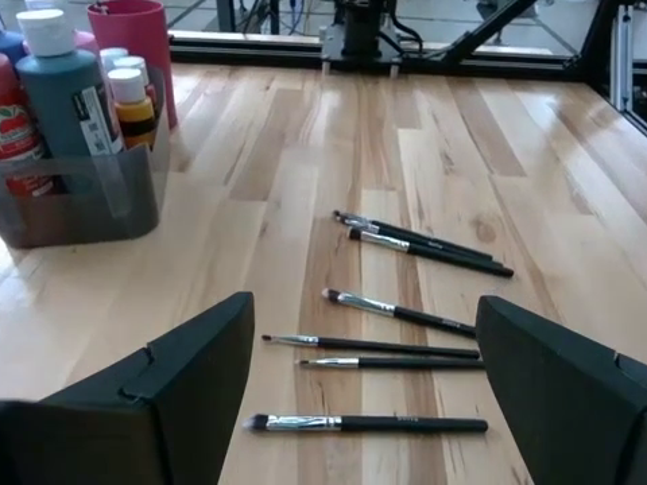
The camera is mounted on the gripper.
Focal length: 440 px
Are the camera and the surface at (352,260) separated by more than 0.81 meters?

No

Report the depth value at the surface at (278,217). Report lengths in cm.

39.7 centimeters

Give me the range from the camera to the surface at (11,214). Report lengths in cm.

33.2 centimeters

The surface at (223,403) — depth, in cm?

8.5 centimeters

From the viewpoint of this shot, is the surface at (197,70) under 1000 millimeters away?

Yes

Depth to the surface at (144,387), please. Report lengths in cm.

6.2 centimeters

